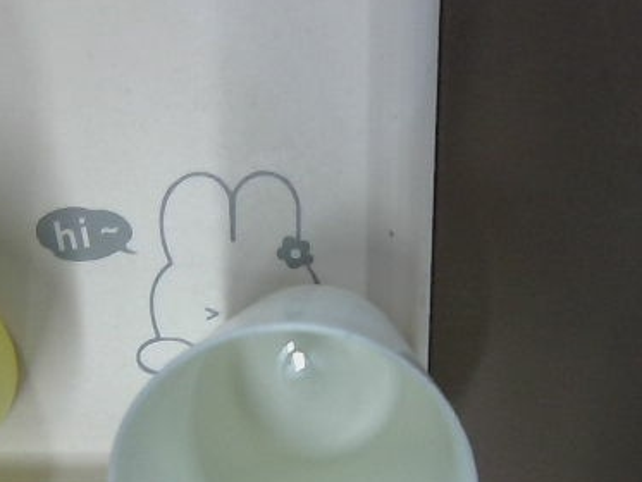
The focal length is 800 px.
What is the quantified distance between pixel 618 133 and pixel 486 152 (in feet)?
0.13

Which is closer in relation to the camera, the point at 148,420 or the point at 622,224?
the point at 148,420

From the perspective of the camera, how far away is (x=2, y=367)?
23.5cm

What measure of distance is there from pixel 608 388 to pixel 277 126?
131 mm

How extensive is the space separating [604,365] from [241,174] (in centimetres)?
12.7

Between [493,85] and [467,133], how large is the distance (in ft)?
0.05

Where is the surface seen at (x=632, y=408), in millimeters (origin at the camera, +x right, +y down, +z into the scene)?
(99, 53, 246)

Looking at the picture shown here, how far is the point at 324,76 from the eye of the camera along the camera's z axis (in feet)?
0.77

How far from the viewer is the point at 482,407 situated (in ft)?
0.81

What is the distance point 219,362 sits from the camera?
0.25 meters

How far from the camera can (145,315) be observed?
0.25 metres

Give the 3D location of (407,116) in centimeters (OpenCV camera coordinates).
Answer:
(2.5, -3.6, 23.2)

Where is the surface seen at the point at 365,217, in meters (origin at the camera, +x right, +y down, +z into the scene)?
(0.013, -0.007, 0.239)

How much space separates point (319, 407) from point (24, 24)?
141 millimetres

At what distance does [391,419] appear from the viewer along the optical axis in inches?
9.56

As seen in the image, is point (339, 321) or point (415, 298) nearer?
point (339, 321)

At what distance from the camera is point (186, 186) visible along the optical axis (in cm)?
24.1

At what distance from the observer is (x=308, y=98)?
0.23 metres

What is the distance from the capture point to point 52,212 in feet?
0.80

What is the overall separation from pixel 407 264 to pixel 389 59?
60mm

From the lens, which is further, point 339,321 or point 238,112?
point 238,112
